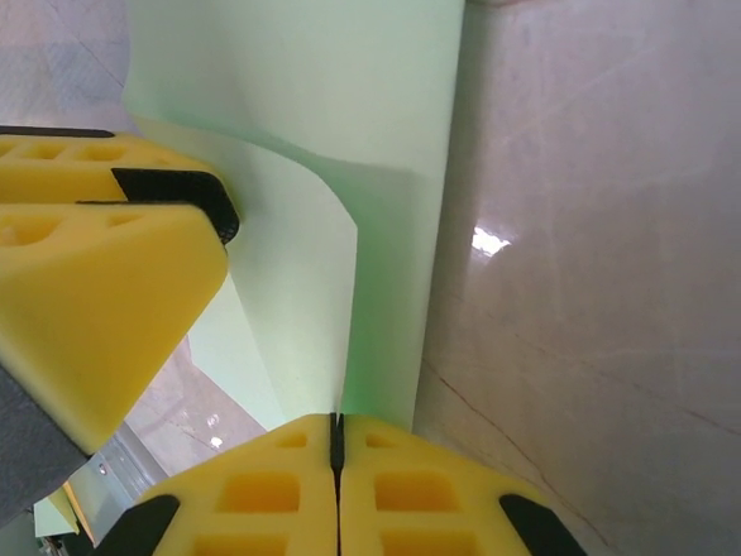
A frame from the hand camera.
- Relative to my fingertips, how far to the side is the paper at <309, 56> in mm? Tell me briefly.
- Roughly 5 millimetres to the left.
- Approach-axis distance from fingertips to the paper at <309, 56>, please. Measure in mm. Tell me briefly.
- Approx. 17 millimetres.
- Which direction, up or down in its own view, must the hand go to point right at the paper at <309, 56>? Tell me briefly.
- Up, in the image.
